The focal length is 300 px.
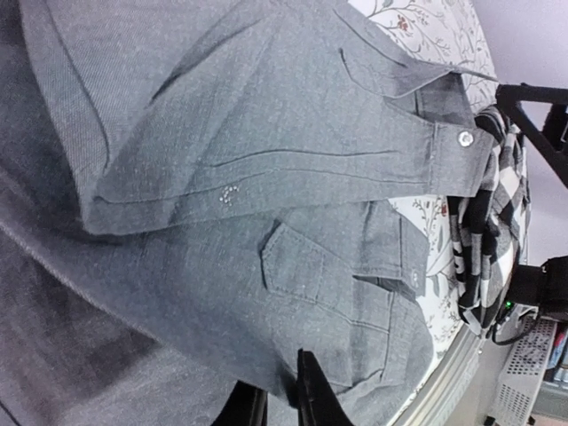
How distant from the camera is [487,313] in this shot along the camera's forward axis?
0.242 meters

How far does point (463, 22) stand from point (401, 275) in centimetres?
36.0

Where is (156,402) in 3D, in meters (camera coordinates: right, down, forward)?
(-0.054, 0.084, 0.105)

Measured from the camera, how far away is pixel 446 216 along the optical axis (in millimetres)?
244

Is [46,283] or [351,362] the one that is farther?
[351,362]

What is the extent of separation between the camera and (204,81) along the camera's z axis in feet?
0.299

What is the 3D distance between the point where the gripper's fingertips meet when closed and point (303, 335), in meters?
0.030

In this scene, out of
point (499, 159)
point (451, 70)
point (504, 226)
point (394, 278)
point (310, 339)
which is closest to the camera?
point (310, 339)

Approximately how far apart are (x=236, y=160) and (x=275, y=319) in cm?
6.4

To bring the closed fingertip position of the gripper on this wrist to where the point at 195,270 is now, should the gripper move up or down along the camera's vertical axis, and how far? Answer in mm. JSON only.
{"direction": "up", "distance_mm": 31}

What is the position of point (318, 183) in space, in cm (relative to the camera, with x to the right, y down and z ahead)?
(1.6, -1.2, 13.3)

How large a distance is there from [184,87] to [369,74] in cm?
12.5

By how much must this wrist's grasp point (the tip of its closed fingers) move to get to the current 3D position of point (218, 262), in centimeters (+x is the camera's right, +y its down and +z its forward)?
(-2.3, -3.3, 1.2)

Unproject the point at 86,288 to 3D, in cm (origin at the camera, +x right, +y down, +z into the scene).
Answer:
(-6.0, 2.4, 7.8)

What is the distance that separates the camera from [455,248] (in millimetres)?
251

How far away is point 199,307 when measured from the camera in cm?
10.0

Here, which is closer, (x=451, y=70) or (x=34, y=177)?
(x=34, y=177)

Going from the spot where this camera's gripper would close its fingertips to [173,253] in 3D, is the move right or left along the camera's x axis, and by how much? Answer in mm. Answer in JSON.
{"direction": "left", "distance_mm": 37}

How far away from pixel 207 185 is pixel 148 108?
0.032 m

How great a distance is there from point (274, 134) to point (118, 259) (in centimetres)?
7.2

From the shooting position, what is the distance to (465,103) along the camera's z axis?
209 mm

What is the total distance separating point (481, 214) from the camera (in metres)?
0.221

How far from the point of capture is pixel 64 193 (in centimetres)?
7.9

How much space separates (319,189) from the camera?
13.4 cm

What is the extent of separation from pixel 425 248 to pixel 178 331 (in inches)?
7.30

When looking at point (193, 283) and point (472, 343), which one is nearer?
point (193, 283)

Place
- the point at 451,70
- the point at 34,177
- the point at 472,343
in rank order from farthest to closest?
the point at 472,343
the point at 451,70
the point at 34,177
